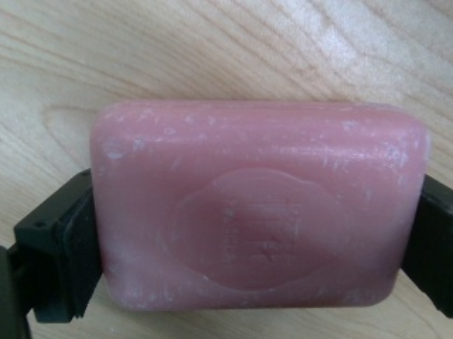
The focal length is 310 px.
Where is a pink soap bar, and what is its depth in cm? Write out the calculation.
Location: (256, 194)
Opposite edges: (96, 205), (415, 205)
Apparent size = 415 − 96 = 319 px
Real size ≈ 7.2 cm
Depth = focal length × real size ÷ apparent size = 310 × 7.2 ÷ 319 = 7.0 cm
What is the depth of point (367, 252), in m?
0.071
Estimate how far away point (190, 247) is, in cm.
7.0
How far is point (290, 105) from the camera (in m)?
0.069
